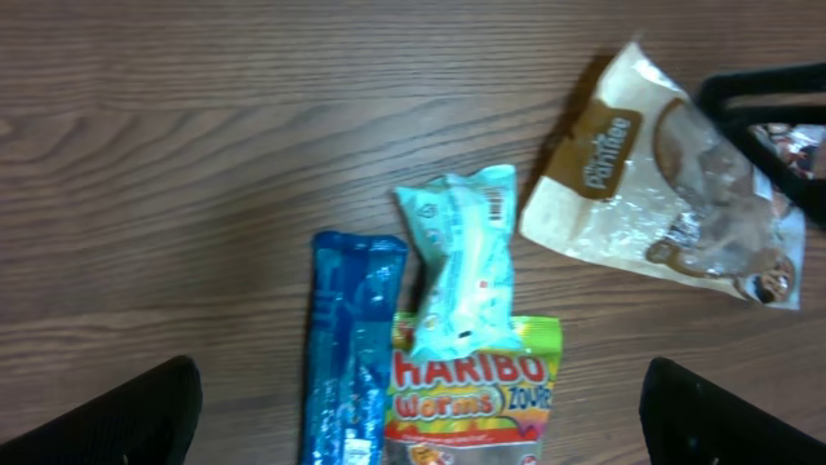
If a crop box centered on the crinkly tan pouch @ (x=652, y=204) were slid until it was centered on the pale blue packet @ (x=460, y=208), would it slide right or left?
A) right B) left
B
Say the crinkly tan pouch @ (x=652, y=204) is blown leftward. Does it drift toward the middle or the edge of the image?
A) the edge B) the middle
B
